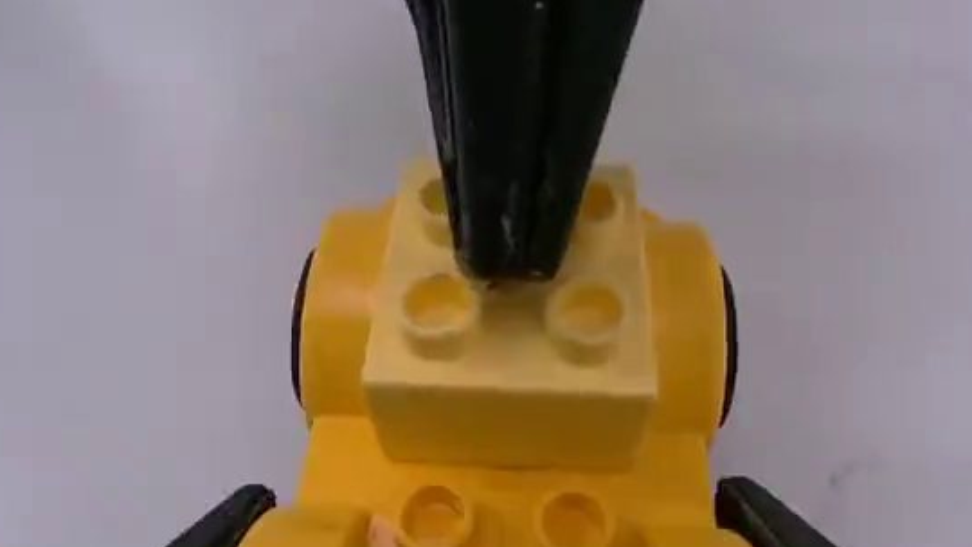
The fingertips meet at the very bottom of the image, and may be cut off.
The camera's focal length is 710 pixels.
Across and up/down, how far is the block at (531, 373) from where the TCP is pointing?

right 0.3 centimeters and up 3.0 centimeters

